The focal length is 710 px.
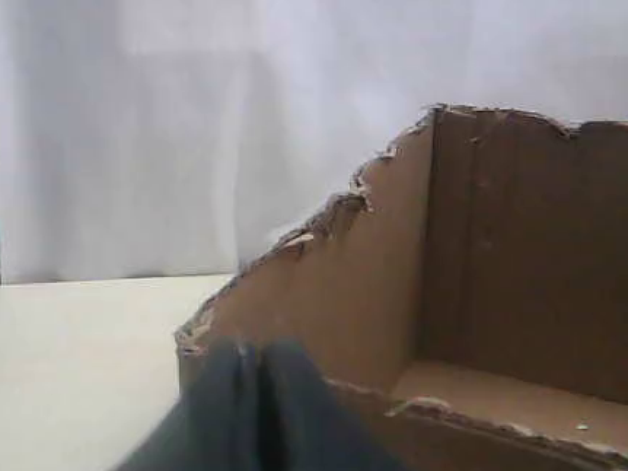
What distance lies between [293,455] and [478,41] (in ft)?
2.024

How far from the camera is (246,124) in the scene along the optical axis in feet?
2.162

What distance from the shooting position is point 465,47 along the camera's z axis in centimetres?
64.9

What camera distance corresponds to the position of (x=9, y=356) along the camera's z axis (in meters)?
0.581

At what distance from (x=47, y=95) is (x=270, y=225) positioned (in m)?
0.240

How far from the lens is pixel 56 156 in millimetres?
649

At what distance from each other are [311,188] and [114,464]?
1.077 feet

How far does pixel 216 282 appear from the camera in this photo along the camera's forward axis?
71.0 cm

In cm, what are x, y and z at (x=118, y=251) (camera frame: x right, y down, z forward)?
(-19.4, 1.6, 69.9)

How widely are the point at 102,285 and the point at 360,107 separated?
12.08 inches

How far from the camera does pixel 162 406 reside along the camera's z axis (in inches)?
20.45

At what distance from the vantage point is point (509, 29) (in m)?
0.646

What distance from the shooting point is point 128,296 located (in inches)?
26.83

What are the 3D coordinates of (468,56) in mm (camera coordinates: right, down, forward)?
(137, -160, 652)

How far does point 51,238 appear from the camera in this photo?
68.4 cm

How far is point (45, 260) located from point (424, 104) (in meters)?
0.394

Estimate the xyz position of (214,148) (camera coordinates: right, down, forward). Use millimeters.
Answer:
(-93, -82, 664)

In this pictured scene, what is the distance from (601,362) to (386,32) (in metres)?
0.331
